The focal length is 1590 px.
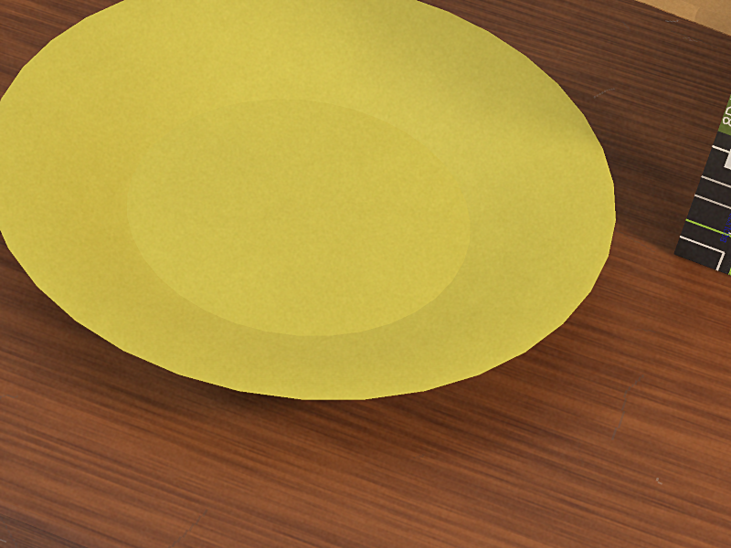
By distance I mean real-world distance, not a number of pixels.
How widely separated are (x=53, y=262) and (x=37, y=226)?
15 mm

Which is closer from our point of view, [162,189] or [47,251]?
[47,251]

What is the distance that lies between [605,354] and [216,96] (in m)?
0.140

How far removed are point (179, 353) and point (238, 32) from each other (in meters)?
0.136

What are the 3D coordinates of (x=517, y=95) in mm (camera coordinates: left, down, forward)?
(-45, -53, 472)

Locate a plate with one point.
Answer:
[302,192]

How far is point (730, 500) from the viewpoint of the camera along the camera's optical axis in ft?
1.302

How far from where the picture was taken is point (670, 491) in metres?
0.396

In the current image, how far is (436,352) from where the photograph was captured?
400mm

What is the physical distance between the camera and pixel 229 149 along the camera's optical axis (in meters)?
0.461

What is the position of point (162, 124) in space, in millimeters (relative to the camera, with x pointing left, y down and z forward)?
(59, -43, 463)

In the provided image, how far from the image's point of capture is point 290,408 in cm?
40.1

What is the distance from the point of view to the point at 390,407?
40.5cm

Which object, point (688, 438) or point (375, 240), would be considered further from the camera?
point (375, 240)

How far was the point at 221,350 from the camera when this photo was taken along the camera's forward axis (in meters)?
0.394

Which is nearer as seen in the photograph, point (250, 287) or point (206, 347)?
point (206, 347)

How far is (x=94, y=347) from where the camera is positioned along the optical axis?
0.407m

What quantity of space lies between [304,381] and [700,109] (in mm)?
191
